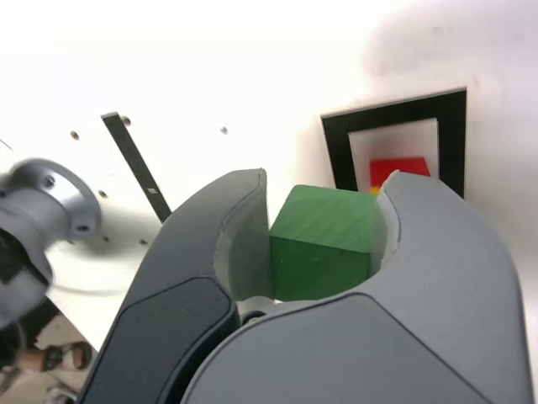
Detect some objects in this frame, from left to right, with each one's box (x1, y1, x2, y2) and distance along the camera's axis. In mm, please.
- black strip: [101, 112, 171, 223]; 293 mm
- black square frame: [322, 88, 467, 198]; 224 mm
- red block: [370, 157, 430, 188]; 248 mm

